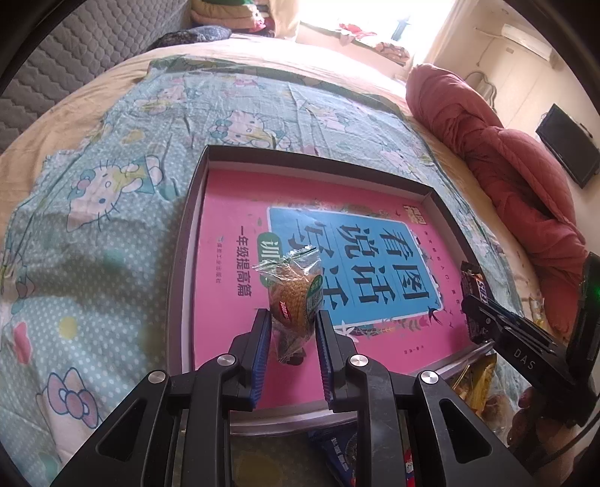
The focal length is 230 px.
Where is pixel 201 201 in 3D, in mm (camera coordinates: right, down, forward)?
(-80, -47, 181)

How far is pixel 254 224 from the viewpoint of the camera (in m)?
0.19

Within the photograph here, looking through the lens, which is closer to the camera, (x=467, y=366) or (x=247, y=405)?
(x=247, y=405)

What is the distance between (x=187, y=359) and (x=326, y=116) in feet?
1.40

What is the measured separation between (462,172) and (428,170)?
0.808ft

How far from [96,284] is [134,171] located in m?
0.13

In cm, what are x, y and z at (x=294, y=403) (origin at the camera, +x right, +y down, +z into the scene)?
(-0.1, 8.9, 12.1)

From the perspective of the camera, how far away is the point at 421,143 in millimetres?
480

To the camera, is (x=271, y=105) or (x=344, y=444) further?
(x=271, y=105)

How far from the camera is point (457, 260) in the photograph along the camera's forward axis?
0.24m

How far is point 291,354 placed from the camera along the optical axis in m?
0.14

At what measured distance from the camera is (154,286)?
13.7 centimetres

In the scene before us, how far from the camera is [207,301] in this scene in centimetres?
14.0

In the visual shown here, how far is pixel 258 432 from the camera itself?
84 millimetres

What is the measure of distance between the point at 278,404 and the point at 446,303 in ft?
0.64

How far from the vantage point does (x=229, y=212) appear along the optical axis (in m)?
0.19
